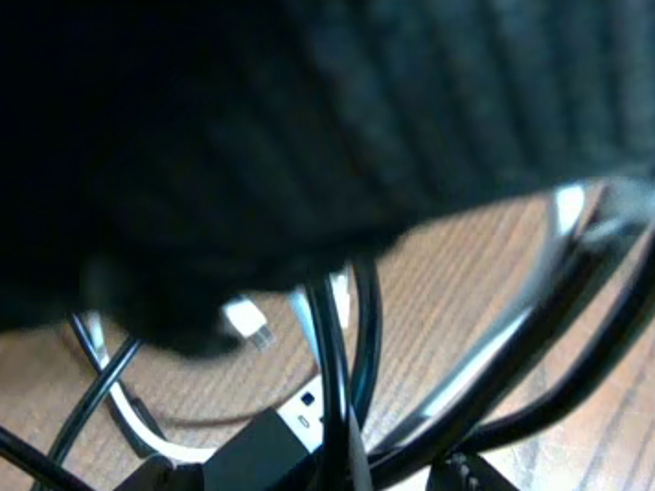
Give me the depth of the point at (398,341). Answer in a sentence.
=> The distance between the lens and the point at (398,341) is 10.2 inches.
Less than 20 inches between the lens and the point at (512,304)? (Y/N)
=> Y
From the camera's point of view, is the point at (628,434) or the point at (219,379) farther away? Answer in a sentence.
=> When the point at (219,379) and the point at (628,434) are compared by camera distance, the farther is the point at (628,434).
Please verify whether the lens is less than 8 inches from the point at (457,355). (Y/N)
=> N
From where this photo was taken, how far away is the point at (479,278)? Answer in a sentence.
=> Measured from the camera, the point at (479,278) is 11.0 inches away.
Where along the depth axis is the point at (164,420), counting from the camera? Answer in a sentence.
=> Looking through the camera, the point at (164,420) is about 8.6 inches away.
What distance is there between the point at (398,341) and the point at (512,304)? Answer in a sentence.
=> The vector from the point at (398,341) to the point at (512,304) has a length of 2.5 inches.
